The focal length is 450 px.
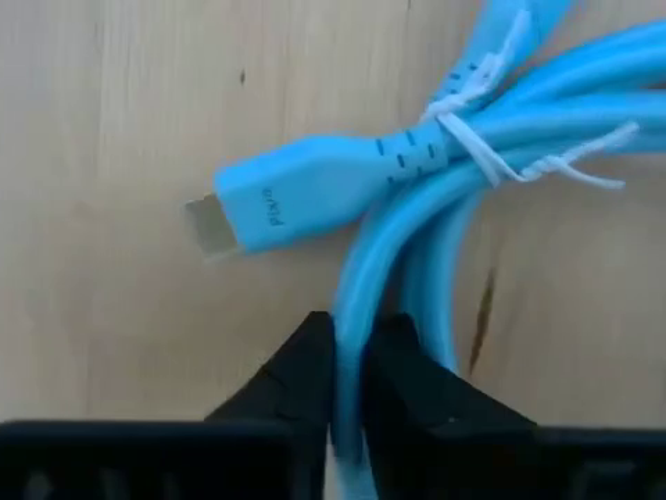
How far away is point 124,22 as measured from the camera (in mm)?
105

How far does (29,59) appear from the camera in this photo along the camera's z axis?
0.106m

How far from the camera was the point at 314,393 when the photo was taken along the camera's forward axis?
67 mm

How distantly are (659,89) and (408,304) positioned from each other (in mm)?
69

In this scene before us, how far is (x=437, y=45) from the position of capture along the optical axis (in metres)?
0.105

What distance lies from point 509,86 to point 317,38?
1.74 inches

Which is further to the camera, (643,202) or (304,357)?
(643,202)

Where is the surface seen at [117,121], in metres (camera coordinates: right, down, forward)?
(-0.053, -0.032, 0.106)

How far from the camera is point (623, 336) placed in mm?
109

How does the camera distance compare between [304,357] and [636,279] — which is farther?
[636,279]

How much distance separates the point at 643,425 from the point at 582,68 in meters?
0.083

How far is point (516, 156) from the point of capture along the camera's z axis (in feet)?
0.299

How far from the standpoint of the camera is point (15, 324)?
0.110 m

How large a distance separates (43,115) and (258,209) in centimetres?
6.4

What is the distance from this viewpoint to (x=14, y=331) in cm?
11.0

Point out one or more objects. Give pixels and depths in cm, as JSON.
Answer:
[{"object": "coil", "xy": [515, 153], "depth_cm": 9.1}]

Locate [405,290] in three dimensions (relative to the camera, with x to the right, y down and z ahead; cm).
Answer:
(1.6, 0.9, 10.4)
